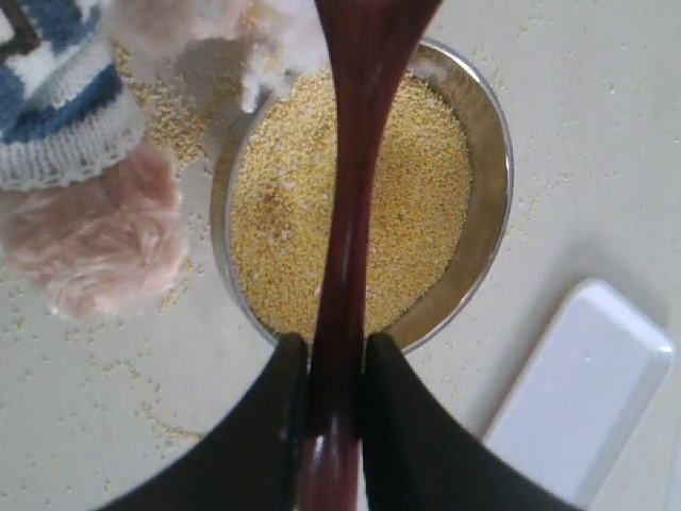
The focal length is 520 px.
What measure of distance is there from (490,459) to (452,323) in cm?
27.7

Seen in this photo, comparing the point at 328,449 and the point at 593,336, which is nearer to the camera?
the point at 328,449

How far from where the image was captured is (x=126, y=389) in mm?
244

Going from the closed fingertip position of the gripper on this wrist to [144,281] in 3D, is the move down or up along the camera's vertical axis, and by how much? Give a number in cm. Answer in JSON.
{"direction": "up", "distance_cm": 1.9}

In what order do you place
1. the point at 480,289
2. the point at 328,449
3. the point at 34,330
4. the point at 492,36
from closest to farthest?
the point at 328,449
the point at 34,330
the point at 492,36
the point at 480,289

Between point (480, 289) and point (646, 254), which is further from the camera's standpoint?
point (646, 254)

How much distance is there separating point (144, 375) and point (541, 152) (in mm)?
267

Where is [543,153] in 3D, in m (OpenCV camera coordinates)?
(0.132, -0.051, 0.340)

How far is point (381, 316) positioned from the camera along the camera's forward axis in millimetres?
242

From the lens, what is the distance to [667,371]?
485 millimetres

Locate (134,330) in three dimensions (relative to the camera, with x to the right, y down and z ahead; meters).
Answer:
(-0.092, 0.044, 0.239)

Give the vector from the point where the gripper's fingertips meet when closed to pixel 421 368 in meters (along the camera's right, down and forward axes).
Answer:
(0.055, 0.056, 0.219)

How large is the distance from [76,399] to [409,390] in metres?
0.198

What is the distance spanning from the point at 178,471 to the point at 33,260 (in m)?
0.088

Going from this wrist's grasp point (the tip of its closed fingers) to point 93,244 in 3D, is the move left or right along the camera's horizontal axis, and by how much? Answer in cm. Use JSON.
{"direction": "left", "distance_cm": 6.1}

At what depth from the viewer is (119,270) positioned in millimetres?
137

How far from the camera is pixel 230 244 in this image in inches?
7.65

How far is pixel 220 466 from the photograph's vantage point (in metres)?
0.068

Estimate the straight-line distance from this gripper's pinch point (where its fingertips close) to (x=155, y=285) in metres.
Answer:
0.059

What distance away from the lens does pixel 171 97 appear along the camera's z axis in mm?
221

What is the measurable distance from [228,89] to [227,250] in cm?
8.3

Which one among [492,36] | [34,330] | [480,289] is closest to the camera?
[34,330]

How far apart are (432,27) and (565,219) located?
175 millimetres

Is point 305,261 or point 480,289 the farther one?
point 480,289

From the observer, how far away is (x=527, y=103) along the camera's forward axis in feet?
1.053

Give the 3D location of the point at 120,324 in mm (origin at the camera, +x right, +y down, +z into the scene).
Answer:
(-97, 41, 235)

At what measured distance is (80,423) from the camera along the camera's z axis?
23.8cm
